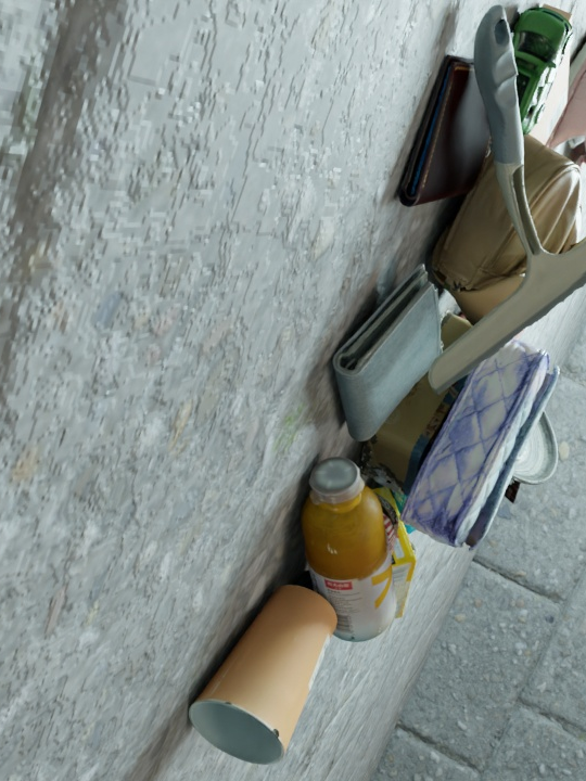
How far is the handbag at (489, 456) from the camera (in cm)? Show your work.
Edge pixels: (525, 344), (434, 539)
Physical size ≈ 19.3 cm
Size in pixels = √((525 - 434)² + (539 - 344)²) = 215 px
Focal length ≈ 1000 px
Depth = focal length · physical size / size in pixels = 1000 · 19.3 / 215 = 89.8 cm
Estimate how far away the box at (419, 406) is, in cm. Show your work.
Edge pixels: (463, 317), (376, 485)
Physical size ≈ 17.7 cm
Size in pixels = √((463 - 376)² + (485 - 317)²) = 189 px
Depth = focal length · physical size / size in pixels = 1000 · 17.7 / 189 = 93.7 cm
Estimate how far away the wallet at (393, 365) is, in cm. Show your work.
Edge pixels: (439, 293), (342, 411)
Physical size ≈ 11.4 cm
Size in pixels = √((439 - 342)² + (411 - 293)²) = 153 px
Depth = focal length · physical size / size in pixels = 1000 · 11.4 / 153 = 74.5 cm
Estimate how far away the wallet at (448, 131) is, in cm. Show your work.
Edge pixels: (465, 58), (411, 206)
Physical size ≈ 10.7 cm
Size in pixels = √((465 - 411)² + (206 - 58)²) = 158 px
Depth = focal length · physical size / size in pixels = 1000 · 10.7 / 158 = 67.7 cm
